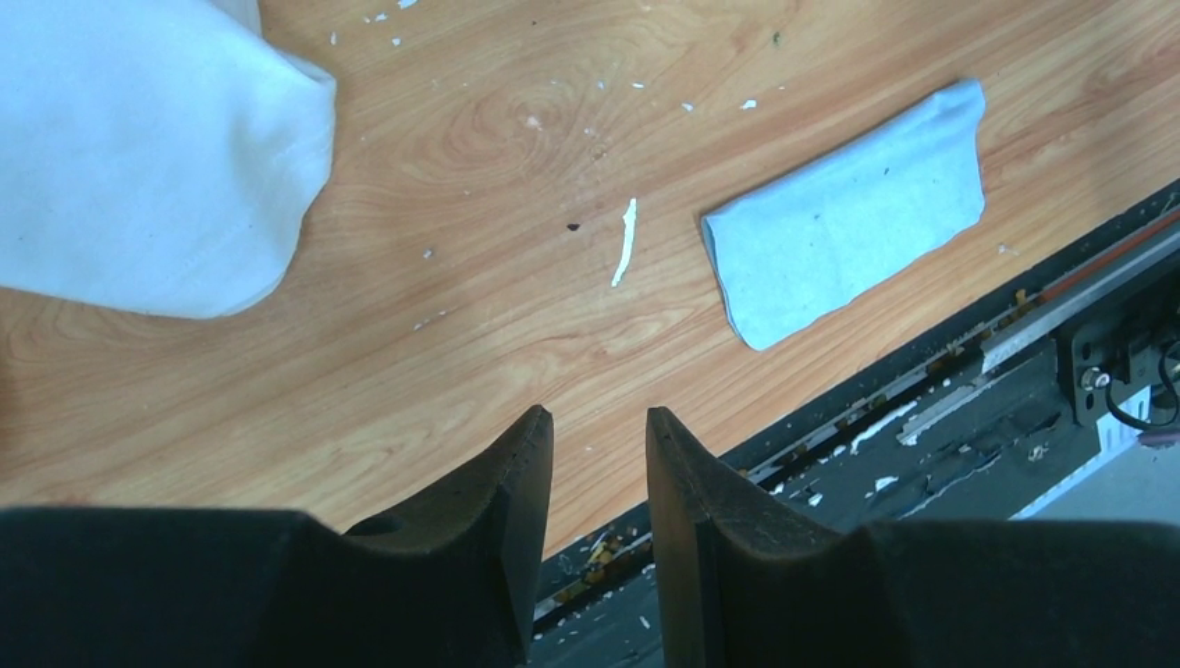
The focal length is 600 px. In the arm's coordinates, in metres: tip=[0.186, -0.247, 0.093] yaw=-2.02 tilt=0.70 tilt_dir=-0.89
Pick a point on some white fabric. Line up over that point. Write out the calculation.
White fabric: pixel (170, 118)
Spot straight below the gripper: (523, 334)
Error right in the picture: about -0.095 m
Error up in the picture: about 0.070 m
Picture right, in the arm's axes = (cos(yaw), sin(yaw)) = (cos(-2.02), sin(-2.02)) = (-0.434, -0.901)
Picture up, in the arm's axes = (-sin(yaw), cos(yaw)) = (0.901, -0.434)
Move = error right * picture right + error up * picture up = -0.095 * (-0.434, -0.901) + 0.070 * (0.901, -0.434) = (0.104, 0.055) m
Target = tip + move = (0.186, -0.247) + (0.104, 0.055) = (0.290, -0.192) m
Length of the move = sqrt(0.104^2 + 0.055^2) = 0.118 m
Already lined up (within 0.02 m)? 0.118 >= 0.02, so no
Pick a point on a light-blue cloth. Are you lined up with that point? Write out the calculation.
Light-blue cloth: pixel (813, 237)
Spot straight below the gripper: (523, 334)
Error right in the picture: about 0.126 m
Error up in the picture: about 0.036 m
Picture right, in the arm's axes = (cos(yaw), sin(yaw)) = (cos(-2.02), sin(-2.02)) = (-0.434, -0.901)
Picture up, in the arm's axes = (-sin(yaw), cos(yaw)) = (0.901, -0.434)
Move = error right * picture right + error up * picture up = 0.126 * (-0.434, -0.901) + 0.036 * (0.901, -0.434) = (-0.022, -0.129) m
Target = tip + move = (0.186, -0.247) + (-0.022, -0.129) = (0.164, -0.376) m
Length of the move = sqrt((-0.022)^2 + (-0.129)^2) = 0.131 m
Lined up (within 0.02 m)? 0.131 >= 0.02, so no
